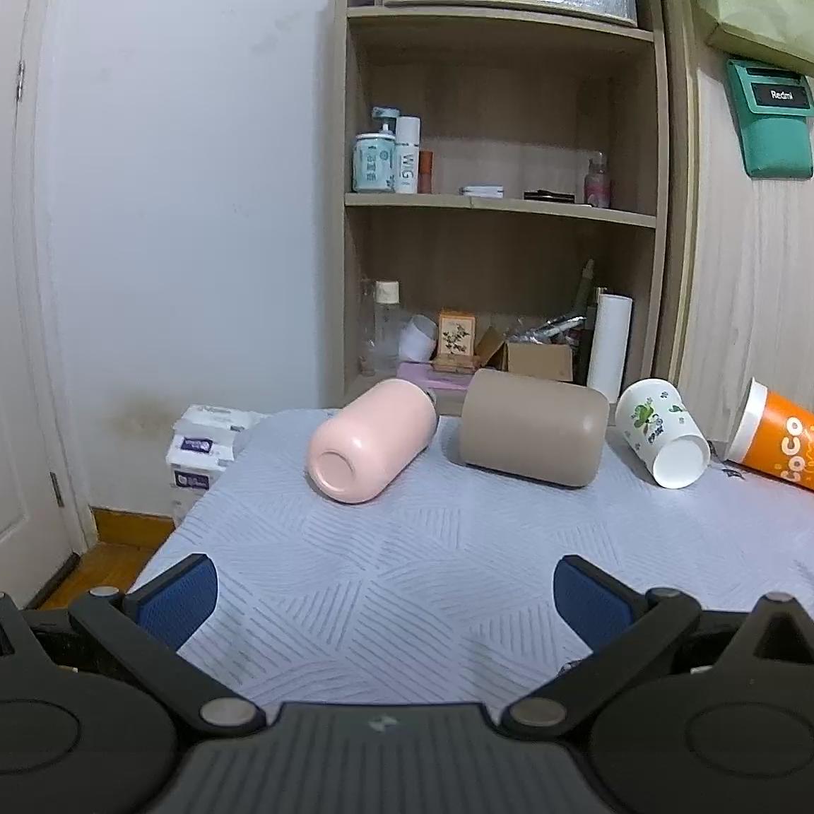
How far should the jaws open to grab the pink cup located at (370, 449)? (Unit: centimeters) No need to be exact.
6cm
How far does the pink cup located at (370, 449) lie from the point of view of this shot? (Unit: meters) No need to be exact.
0.34m
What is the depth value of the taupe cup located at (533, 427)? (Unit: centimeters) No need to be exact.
37cm
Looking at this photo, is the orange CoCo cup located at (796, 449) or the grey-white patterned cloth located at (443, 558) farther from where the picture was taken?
The orange CoCo cup
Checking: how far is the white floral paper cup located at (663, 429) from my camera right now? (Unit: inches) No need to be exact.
15in
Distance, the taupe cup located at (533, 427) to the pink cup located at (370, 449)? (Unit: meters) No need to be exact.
0.12m
